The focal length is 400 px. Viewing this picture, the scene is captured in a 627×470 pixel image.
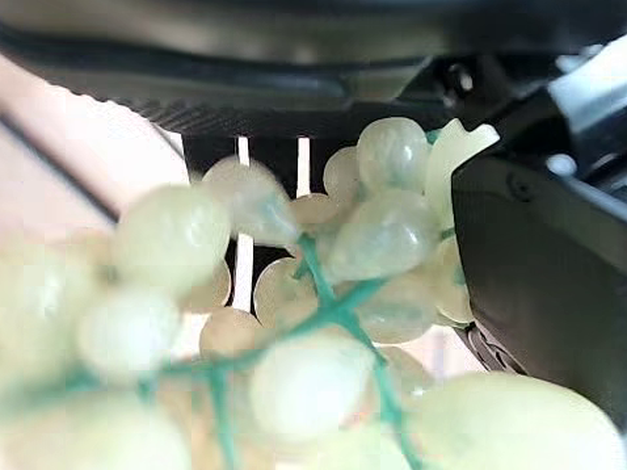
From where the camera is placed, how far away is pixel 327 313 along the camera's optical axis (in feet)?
0.272

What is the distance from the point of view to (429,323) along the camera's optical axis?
0.284 feet

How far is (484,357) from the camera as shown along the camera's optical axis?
9.2cm

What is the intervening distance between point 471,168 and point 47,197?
22.4 centimetres

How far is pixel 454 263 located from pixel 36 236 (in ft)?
0.680

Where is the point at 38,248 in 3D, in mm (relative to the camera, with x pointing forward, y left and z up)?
(69, 49, -2)

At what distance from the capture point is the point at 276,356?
7.3cm

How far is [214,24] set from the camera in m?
0.049

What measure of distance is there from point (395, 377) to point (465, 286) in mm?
24

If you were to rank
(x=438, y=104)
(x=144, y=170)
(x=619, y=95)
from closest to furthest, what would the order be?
(x=619, y=95) < (x=438, y=104) < (x=144, y=170)

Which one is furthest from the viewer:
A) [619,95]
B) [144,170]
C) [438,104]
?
[144,170]

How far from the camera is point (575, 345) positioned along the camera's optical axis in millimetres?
62

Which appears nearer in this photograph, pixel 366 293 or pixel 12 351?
pixel 12 351

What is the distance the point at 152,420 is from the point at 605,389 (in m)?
0.073

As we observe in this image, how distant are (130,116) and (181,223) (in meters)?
0.243

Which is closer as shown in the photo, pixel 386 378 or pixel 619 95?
pixel 619 95

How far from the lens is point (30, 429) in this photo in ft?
0.205

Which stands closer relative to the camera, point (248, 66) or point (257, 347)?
point (248, 66)

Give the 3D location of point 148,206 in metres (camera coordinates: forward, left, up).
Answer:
(0.069, 0.029, 0.005)

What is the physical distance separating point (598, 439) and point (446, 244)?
4.0 centimetres

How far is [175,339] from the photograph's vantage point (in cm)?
7.0

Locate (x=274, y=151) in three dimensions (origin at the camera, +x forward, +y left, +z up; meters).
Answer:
(0.102, 0.010, 0.021)

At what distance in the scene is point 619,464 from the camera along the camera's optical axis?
2.49 inches
